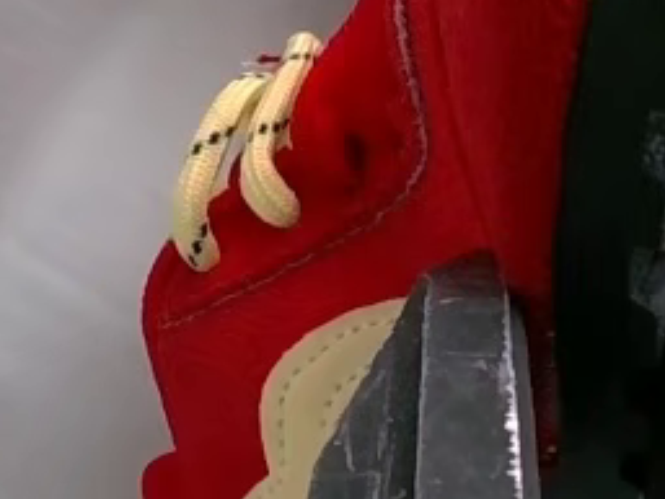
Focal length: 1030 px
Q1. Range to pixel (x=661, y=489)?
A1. 8.0 cm

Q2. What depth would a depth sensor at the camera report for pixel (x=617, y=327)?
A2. 8.0 cm

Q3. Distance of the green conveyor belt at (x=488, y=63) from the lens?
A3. I'd need a view that shows the green conveyor belt, and this one doesn't.

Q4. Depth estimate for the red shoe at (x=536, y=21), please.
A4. 7.7 cm

